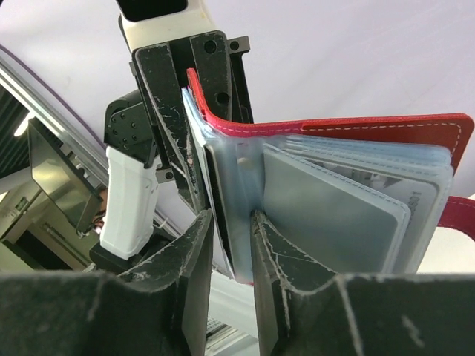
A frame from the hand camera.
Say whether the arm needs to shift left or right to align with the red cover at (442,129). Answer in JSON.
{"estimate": "right"}
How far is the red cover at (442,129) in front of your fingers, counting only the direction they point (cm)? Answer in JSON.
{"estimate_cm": 2.1}
